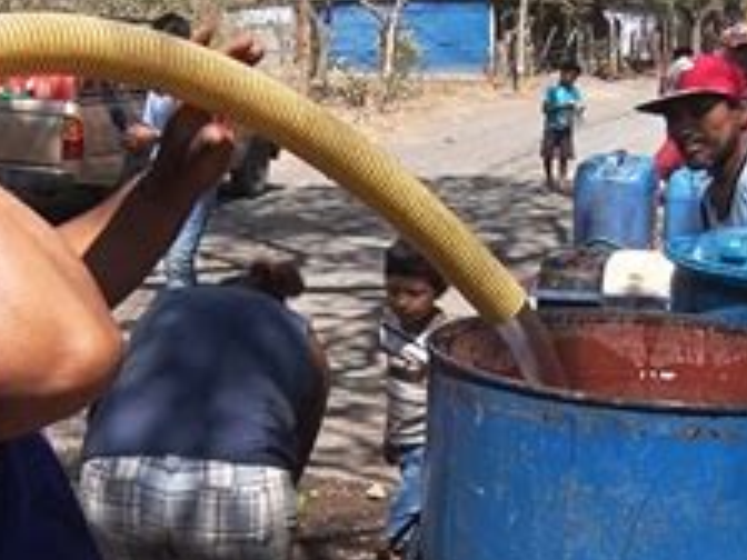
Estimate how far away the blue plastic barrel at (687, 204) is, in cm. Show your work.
Endpoints: (686, 166), (683, 237)
True span ~ 29.9 cm
Span in the image = sqrt((686 - 683)**2 + (237 - 166)**2) = 71 px
Focal length ~ 1620 px
Depth = focal length * true span / span in the image = 1620 * 29.9 / 71 = 682.2 cm
